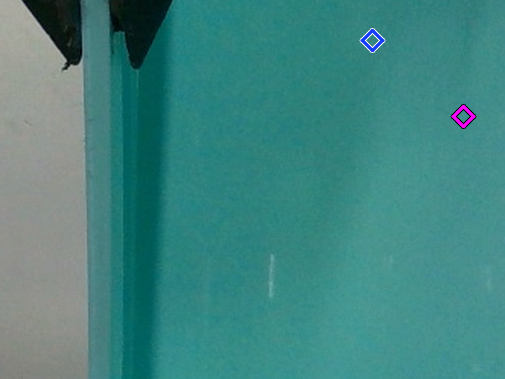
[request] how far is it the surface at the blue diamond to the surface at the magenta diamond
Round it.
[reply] 4cm
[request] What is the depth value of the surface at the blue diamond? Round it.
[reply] 20cm
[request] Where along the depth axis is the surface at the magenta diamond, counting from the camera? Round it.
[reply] 21cm
